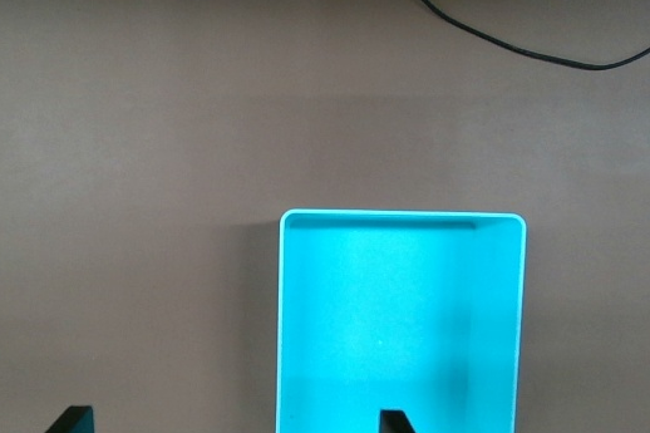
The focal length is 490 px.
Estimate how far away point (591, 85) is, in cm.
56.2
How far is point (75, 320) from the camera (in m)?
0.59
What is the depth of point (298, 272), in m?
0.58
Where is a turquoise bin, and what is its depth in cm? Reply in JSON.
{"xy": [399, 303], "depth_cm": 58.0}
